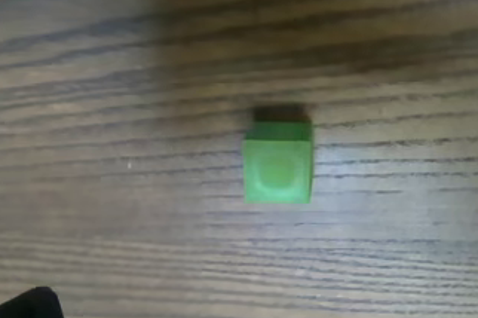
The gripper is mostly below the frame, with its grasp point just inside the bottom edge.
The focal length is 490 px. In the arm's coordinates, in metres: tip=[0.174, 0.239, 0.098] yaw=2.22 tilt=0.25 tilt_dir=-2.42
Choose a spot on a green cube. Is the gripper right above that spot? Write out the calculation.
Green cube: at (278, 141)
Where the gripper would land: (323, 141)
Error right in the image ≈ -0.016 m
Error up in the image ≈ 0.008 m
Image right, in the arm's axes = (cos(yaw), sin(yaw)) = (cos(2.22), sin(2.22)) = (-0.605, 0.797)
Image up, in the arm's axes = (-sin(yaw), cos(yaw)) = (-0.797, -0.605)
Move = error right × image right + error up × image up = -0.016 × (-0.605, 0.797) + 0.008 × (-0.797, -0.605) = (0.003, -0.018) m
New position = tip + move = (0.174, 0.239) + (0.003, -0.018) = (0.177, 0.221) m
Distance to move = √(0.003² + (-0.018)²) = 0.018 m
Lined up (within 0.02 m)? 0.018 < 0.02, so yes
